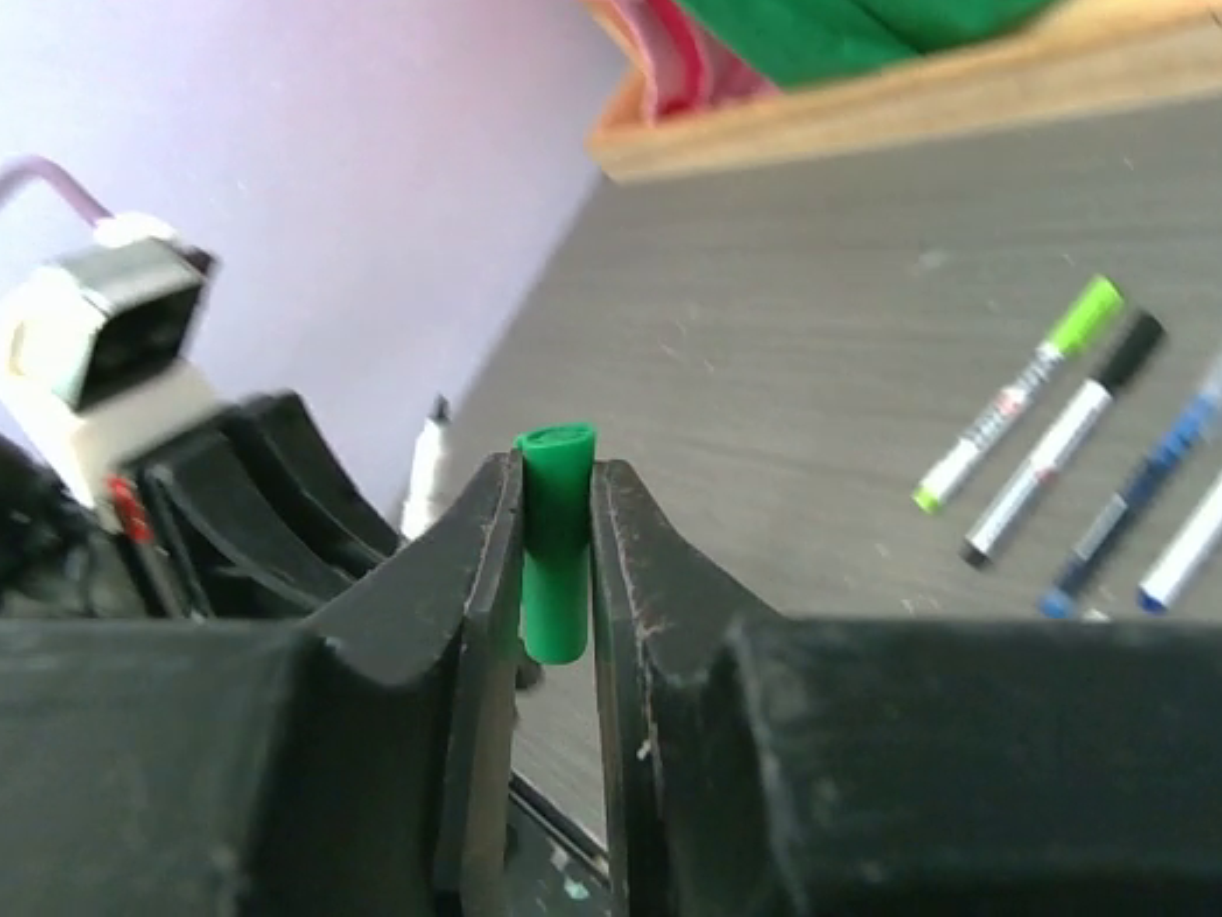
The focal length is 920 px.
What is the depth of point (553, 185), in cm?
94.5
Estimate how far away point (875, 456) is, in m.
0.49
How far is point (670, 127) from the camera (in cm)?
75.5
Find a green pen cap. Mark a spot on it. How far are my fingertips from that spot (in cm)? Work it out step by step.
Where the fingertips would meet: pixel (557, 477), depth ~ 14.9 cm
Green pen cap: pixel (1099, 304), depth ~ 43.5 cm
Ahead = object depth - fingertip depth = 43.5 - 14.9 = 28.6 cm
Right of the fingertips ~ 25.5 cm
Down from the fingertips ~ -4.8 cm
Total distance = sqrt(ahead**2 + right**2 + down**2) = sqrt(28.6**2 + 25.5**2 + (-4.8)**2) = 38.6 cm
